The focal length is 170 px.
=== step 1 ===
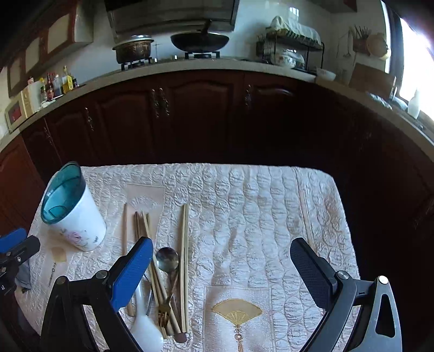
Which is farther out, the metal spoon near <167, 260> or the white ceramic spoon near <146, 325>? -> metal spoon
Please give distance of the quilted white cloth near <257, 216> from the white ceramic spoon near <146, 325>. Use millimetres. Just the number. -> 272
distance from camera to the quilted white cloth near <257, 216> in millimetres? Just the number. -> 310
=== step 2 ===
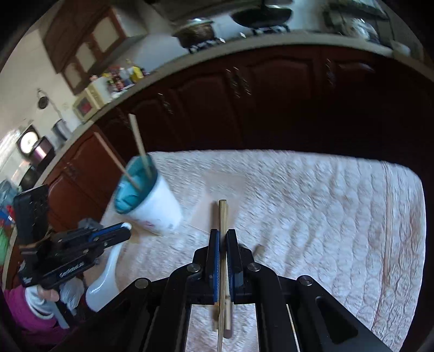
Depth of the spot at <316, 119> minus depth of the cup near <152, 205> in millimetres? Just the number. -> 363
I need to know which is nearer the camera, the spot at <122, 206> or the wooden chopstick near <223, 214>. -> wooden chopstick near <223, 214>
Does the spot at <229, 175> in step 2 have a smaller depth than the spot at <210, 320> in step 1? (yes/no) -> no
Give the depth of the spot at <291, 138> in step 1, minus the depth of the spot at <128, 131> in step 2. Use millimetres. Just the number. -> -153
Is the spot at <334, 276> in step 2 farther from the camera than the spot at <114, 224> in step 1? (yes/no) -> no
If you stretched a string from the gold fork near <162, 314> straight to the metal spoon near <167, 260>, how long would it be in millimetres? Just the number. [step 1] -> 90
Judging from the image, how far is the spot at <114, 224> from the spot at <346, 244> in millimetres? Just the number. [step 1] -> 456
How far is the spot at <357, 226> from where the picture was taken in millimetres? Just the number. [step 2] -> 197
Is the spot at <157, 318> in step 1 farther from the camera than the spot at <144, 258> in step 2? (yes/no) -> no
